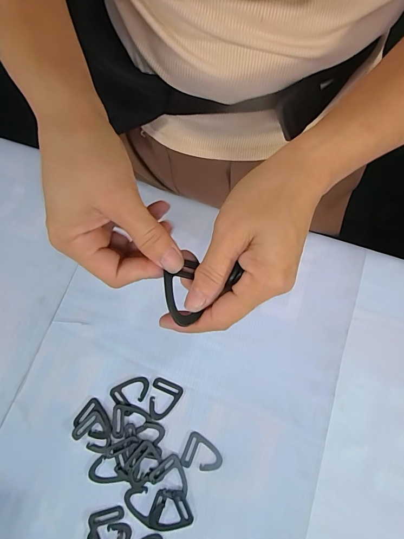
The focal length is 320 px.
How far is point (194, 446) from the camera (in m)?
0.353
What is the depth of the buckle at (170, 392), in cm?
37.0
